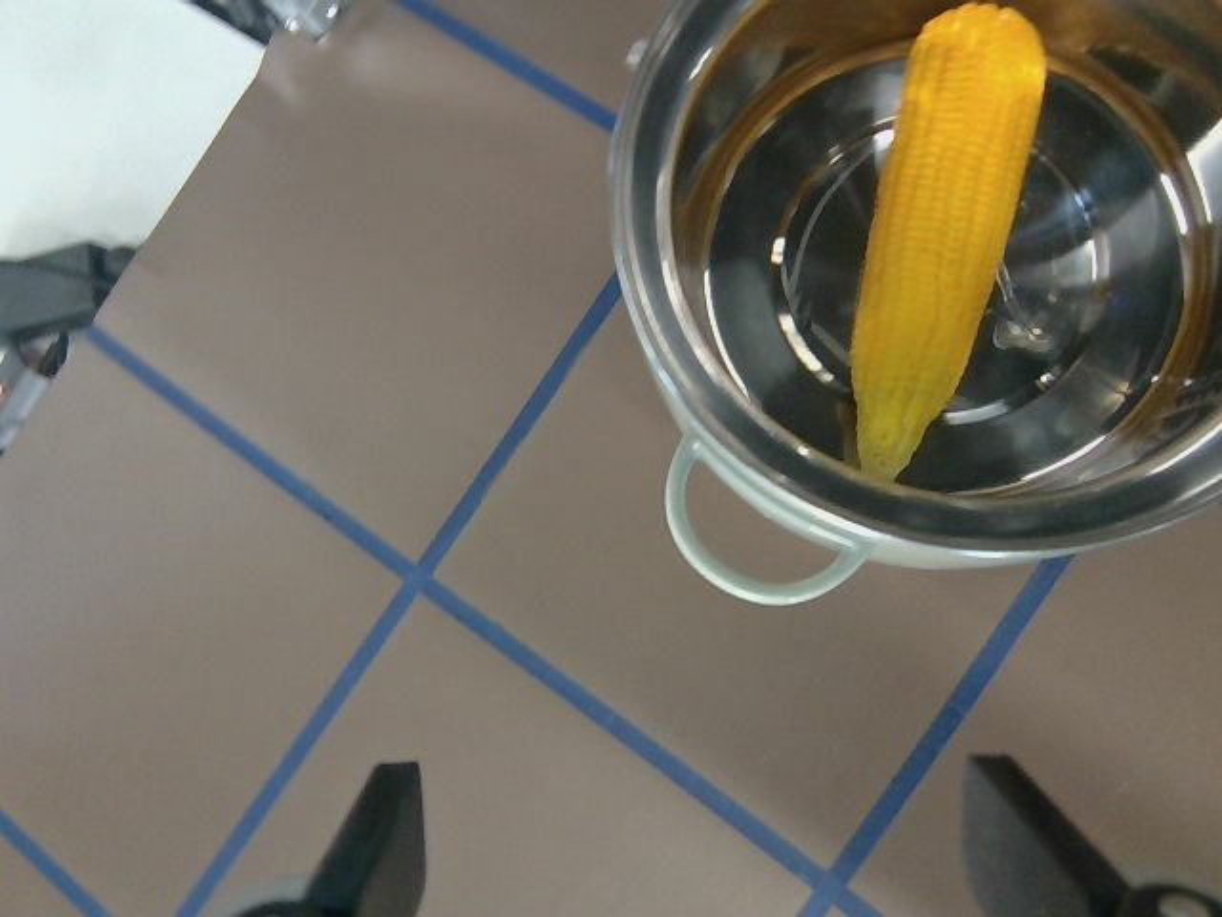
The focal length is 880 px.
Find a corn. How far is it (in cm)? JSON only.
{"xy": [974, 81], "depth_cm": 31.6}
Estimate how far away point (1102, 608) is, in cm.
38.0
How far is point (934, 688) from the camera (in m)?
0.389
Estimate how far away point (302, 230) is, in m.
0.465
